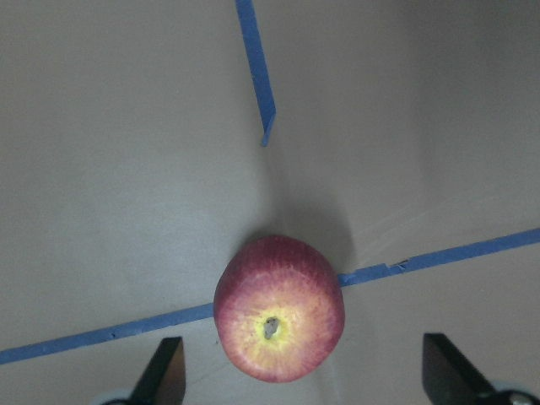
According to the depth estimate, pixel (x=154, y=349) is 27.1 centimetres from the camera.
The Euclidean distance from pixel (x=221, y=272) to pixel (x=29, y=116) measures 15.3 centimetres.
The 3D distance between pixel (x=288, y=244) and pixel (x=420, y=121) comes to 11.3 centimetres.
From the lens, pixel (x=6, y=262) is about 25.7 centimetres away.
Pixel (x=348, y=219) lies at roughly 25.5 centimetres from the camera.
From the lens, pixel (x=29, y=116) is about 23.8 centimetres away.
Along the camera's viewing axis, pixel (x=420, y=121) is 24.3 centimetres out.
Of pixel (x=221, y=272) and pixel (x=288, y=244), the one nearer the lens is pixel (x=288, y=244).
